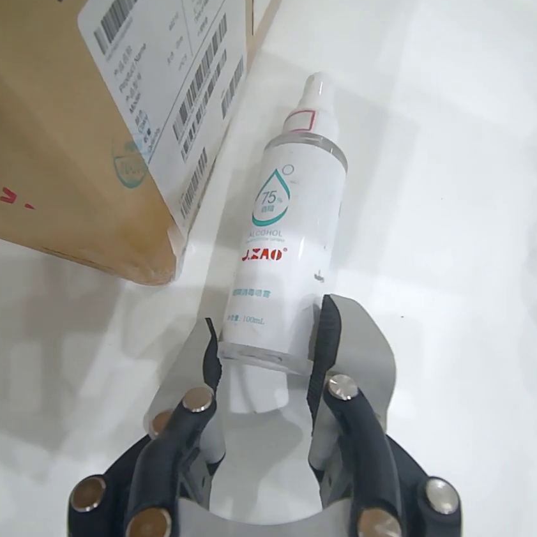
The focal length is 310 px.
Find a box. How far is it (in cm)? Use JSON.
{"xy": [56, 156], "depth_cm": 6.3}
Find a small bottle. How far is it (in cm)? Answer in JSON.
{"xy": [278, 292], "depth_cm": 11.0}
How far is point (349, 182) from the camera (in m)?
0.171
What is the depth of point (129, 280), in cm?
15.2
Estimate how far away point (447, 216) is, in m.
0.170
